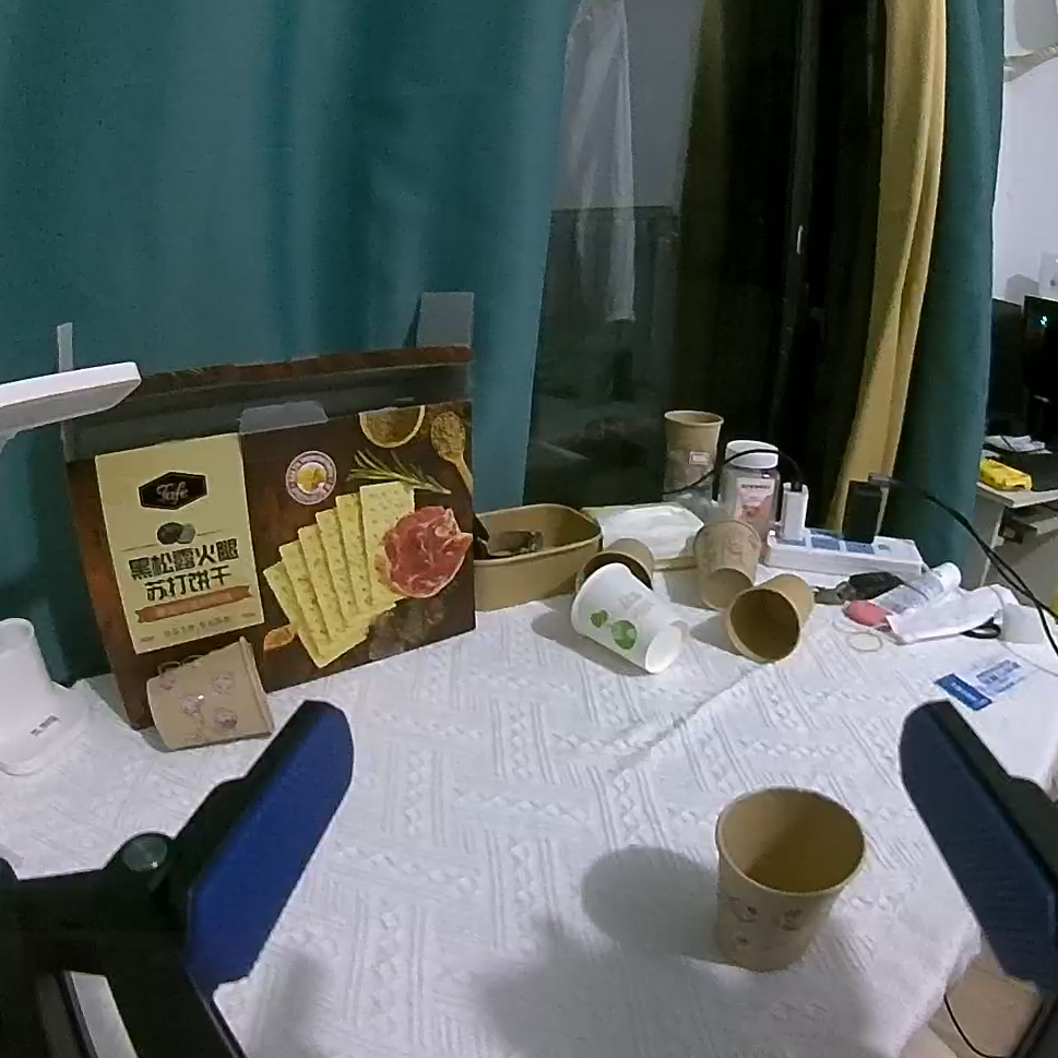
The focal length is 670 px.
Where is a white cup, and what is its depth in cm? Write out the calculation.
Location: (616, 609)
Edge pixels: (580, 586), (683, 645)
Size in the image = √((683 - 580)² + (645 - 586)²) = 119 px
Real size ≈ 10.4 cm
Distance from the camera = focal length · real size / size in the image = 670 · 10.4 / 119 = 58.6 cm
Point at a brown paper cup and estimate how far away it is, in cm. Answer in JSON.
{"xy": [792, 851], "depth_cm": 31.9}
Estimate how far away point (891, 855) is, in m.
0.372
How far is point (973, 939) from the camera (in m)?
0.311
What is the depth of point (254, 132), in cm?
43.7
